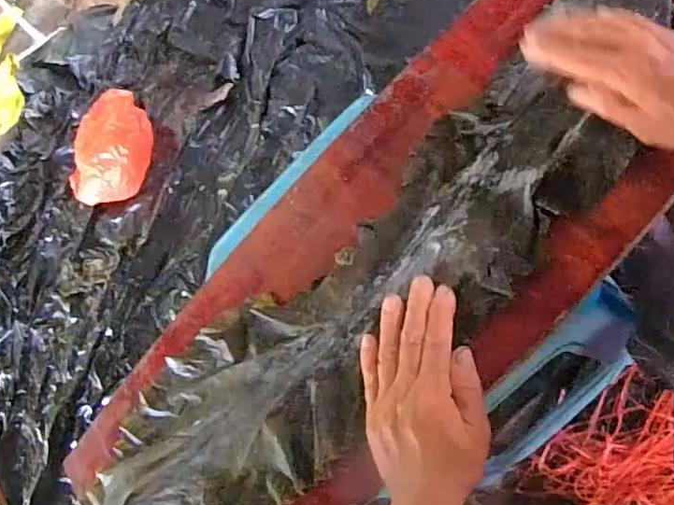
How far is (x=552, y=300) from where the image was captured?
0.380 metres

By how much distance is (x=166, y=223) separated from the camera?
3.992ft

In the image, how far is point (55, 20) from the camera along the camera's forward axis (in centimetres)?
175.2

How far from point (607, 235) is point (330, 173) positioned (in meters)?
0.239

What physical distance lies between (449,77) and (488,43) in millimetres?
45

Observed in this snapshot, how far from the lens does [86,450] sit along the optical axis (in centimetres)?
58.4

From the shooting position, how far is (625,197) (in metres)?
0.366

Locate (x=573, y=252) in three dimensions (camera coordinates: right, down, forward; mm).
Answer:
(164, 2, 378)

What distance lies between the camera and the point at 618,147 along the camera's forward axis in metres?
0.371

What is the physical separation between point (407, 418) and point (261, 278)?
0.642 feet

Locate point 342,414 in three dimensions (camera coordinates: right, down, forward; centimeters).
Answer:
(0.0, 12.5, 43.5)

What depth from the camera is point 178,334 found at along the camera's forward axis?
0.549 meters

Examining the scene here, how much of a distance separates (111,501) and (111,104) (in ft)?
3.279

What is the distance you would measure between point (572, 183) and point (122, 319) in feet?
3.567

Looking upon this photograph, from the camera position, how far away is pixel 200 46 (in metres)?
1.323

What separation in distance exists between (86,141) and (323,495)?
3.625 feet

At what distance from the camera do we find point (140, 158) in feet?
4.168

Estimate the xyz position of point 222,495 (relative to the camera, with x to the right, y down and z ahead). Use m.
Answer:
(-0.111, 0.217, 0.479)
